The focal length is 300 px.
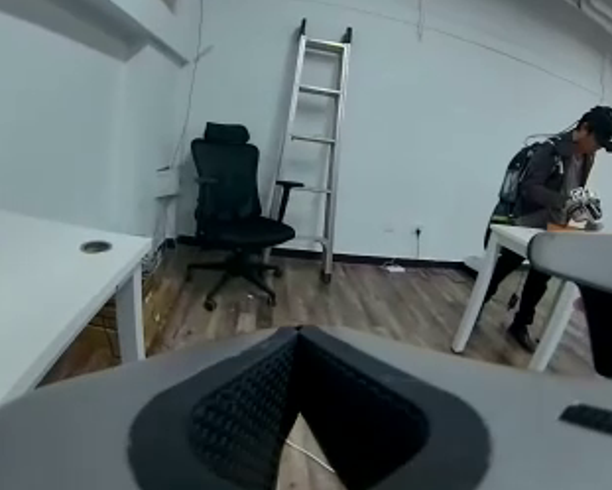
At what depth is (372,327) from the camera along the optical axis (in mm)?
1877

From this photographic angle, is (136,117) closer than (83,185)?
No

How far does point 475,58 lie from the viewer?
7.125 ft

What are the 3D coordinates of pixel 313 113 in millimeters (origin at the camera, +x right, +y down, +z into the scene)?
(66, -1013, 2131)

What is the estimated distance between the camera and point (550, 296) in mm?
2357

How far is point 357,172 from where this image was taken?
7.870 ft

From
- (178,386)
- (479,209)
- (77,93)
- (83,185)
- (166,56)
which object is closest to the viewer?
(178,386)

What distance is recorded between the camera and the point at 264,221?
2034 mm

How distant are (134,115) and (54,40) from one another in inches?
26.73

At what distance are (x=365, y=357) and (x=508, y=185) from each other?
80.30 inches

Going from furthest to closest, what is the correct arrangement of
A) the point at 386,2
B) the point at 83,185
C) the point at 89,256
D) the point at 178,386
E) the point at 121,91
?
1. the point at 386,2
2. the point at 121,91
3. the point at 83,185
4. the point at 89,256
5. the point at 178,386

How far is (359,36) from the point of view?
6.530ft

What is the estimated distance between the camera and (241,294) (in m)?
1.980

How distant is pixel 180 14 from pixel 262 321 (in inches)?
78.89

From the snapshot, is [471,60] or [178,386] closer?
[178,386]

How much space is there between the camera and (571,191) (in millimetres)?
1306

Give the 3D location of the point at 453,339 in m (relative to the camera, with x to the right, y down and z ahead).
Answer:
(0.941, 0.633, 1.830)

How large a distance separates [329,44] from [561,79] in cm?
271.5

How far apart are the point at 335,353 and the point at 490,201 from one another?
127.89 inches

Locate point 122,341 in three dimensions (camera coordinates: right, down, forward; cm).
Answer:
(-45.5, 25.9, 68.3)

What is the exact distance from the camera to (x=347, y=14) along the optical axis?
1911mm

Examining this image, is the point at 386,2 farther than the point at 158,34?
Yes

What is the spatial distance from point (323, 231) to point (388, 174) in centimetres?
74.5
